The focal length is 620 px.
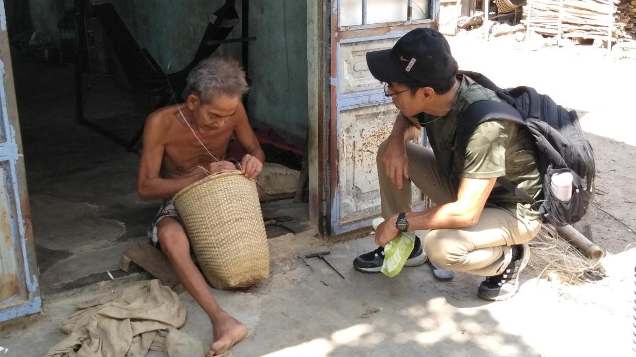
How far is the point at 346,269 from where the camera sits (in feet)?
12.0

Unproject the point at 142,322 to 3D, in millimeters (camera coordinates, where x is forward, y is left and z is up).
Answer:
(2924, 830, -685)

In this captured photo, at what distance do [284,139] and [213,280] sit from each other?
2.19 meters

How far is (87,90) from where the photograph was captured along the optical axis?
7967mm

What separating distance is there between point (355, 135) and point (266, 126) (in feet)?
6.08

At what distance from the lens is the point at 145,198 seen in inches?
133

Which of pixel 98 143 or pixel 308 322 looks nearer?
pixel 308 322

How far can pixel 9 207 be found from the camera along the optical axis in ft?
9.24

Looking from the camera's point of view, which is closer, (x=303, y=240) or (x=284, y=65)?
(x=303, y=240)

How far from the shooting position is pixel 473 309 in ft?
10.6

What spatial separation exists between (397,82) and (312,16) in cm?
96

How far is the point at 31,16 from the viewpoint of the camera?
39.5ft

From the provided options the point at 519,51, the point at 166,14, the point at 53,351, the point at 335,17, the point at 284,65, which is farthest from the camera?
the point at 519,51

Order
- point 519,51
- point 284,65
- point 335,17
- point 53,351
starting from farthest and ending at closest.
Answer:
point 519,51 → point 284,65 → point 335,17 → point 53,351

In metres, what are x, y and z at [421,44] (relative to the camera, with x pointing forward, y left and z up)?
(2.77, -0.46, 0.60)

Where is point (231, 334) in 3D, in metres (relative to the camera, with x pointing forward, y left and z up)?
(2.86, 0.40, -0.72)

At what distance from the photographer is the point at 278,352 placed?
286cm

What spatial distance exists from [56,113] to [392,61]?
543cm

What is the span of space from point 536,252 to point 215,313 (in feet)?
6.46

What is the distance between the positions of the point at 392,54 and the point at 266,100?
278 centimetres

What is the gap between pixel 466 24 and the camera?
14214 millimetres

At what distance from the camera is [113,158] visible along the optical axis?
18.0ft

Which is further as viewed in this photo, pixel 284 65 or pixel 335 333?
pixel 284 65
